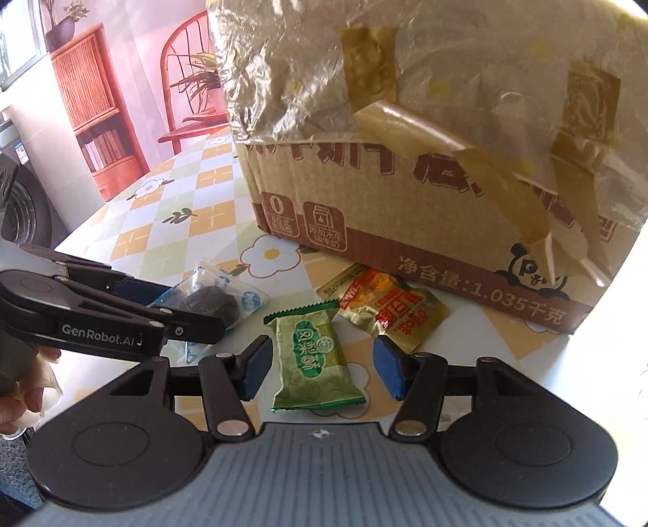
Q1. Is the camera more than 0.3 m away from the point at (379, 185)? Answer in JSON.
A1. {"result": false}

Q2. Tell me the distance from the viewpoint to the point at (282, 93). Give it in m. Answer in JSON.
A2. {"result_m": 0.154}

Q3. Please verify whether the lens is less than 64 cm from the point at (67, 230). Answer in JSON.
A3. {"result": false}

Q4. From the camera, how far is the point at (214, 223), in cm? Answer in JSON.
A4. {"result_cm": 29.3}

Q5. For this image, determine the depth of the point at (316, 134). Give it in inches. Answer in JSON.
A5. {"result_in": 6.4}

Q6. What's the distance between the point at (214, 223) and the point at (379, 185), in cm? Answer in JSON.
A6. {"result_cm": 19.1}

